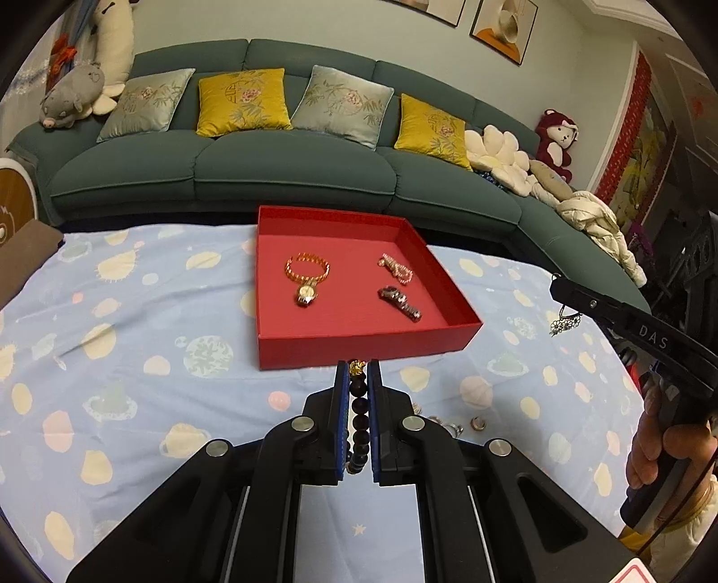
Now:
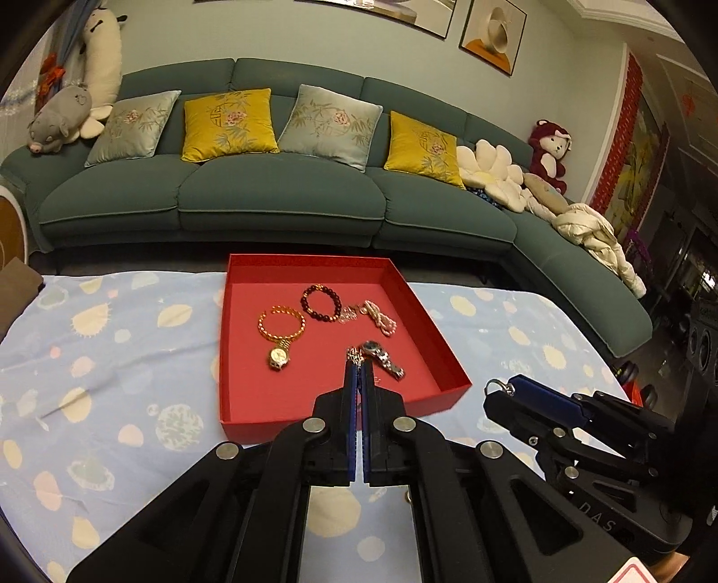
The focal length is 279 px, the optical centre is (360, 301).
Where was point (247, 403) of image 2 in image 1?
[278, 329]
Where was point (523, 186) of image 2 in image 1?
[529, 172]
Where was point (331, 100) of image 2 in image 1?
[344, 81]
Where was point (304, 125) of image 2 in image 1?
[317, 104]
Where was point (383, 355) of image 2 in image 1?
[401, 298]
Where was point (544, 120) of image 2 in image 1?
[552, 110]
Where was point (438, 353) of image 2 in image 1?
[451, 298]
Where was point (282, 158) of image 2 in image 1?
[295, 134]
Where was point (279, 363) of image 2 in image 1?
[307, 300]
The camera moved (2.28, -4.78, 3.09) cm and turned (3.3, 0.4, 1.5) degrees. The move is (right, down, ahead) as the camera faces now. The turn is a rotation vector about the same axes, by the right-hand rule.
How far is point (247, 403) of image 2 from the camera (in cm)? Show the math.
Match in image 1: (278, 329)
Lens distortion: too large to triangulate
Depth ≈ 24.0 cm
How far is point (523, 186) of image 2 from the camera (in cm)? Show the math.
Match in image 1: (529, 172)
Lens distortion: too large to triangulate
Depth ≈ 157.3 cm
